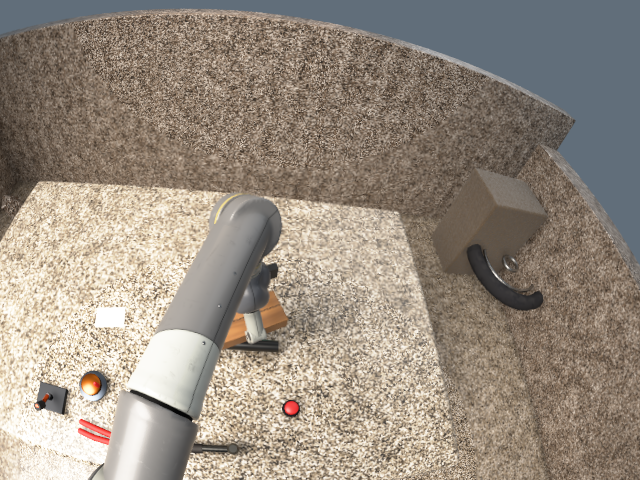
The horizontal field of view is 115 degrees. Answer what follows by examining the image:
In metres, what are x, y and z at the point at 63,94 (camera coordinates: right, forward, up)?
(-1.623, 1.410, 0.920)

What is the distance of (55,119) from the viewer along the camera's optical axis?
4.995ft

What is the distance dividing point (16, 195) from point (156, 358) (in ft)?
9.156

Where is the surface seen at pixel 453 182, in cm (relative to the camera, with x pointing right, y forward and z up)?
(100.7, 224.0, 43.4)

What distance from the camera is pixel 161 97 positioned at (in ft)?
5.185

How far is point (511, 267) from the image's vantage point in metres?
2.014

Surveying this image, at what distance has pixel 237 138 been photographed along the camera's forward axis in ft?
6.115

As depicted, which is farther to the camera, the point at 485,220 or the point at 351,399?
the point at 485,220

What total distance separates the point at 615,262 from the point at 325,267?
1.552 m

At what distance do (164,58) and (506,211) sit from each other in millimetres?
2111

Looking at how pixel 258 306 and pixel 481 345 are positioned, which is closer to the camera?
pixel 258 306

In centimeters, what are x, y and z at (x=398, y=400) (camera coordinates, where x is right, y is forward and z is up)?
(20.8, 75.6, -42.5)

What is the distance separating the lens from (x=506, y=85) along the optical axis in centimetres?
161.4

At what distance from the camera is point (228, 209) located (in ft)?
1.320

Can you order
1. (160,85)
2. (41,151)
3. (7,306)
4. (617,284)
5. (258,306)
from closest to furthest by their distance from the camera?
(258,306) < (7,306) < (617,284) < (160,85) < (41,151)

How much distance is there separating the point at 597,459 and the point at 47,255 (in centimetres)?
265.9

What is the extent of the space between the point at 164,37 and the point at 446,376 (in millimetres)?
2449

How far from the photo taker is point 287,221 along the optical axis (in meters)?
1.090

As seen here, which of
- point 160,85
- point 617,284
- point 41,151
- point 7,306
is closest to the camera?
point 7,306

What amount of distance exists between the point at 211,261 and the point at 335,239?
75.7 cm

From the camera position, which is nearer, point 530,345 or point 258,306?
point 258,306

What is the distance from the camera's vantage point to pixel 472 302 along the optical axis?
2039 mm

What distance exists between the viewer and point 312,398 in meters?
0.722
